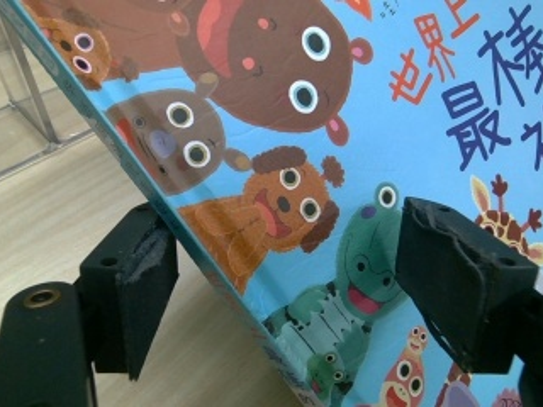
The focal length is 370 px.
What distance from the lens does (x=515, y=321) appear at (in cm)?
7.0

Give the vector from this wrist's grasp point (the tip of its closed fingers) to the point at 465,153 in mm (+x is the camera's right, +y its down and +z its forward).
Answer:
(66, -26, 24)

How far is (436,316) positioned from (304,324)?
0.031m

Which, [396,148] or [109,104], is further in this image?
[396,148]

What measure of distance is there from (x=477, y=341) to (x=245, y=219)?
54 mm

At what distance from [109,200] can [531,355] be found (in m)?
0.188

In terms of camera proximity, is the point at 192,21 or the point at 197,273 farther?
the point at 197,273

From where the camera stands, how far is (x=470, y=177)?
138mm

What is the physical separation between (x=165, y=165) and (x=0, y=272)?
0.136 meters

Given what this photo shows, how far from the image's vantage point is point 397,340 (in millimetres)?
108

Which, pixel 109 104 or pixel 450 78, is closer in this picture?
pixel 109 104

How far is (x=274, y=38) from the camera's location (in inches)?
3.71

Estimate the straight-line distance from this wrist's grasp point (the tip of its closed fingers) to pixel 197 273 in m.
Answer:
0.085

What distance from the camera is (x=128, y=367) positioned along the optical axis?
0.227 feet

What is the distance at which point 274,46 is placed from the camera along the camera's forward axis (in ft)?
0.310

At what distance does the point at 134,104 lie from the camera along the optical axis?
0.256 feet

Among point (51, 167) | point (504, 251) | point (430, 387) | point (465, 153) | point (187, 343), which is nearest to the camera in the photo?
point (504, 251)

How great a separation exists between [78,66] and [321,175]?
6.2cm

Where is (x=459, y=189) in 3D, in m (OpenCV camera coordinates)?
(0.067, -0.005, 0.133)

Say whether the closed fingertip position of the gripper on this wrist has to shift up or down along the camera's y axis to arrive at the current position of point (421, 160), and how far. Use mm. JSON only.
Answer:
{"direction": "up", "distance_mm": 22}

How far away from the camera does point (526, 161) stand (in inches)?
6.47

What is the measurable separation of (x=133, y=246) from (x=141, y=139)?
0.023 meters

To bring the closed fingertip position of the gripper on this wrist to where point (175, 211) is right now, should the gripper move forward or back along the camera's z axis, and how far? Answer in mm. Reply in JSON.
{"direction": "back", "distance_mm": 33}

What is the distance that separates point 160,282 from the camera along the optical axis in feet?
0.268

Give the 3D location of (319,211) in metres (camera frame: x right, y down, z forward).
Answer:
(0.013, 0.002, 0.099)

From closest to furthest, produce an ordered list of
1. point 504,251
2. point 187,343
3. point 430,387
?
point 504,251
point 430,387
point 187,343

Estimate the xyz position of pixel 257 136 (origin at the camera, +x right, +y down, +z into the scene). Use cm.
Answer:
(-0.4, -1.7, 9.2)
